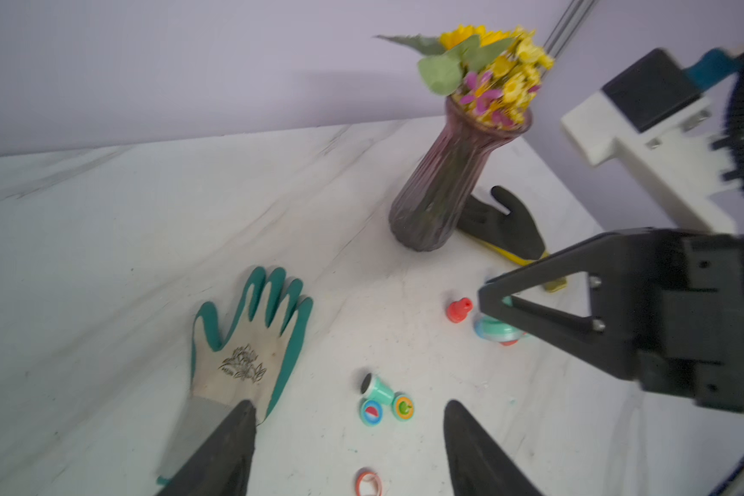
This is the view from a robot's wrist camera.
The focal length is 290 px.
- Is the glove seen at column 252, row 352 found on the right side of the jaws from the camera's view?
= No.
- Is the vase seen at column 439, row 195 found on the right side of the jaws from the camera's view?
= Yes.
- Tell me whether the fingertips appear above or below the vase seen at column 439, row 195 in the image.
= Below.
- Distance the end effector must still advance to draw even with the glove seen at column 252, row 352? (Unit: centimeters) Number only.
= 18.6
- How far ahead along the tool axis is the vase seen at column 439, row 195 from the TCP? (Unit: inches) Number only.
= 12.2
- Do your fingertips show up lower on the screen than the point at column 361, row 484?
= No.
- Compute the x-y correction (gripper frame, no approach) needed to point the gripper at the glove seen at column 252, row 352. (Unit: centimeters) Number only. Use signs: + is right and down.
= -11.6, 15.6
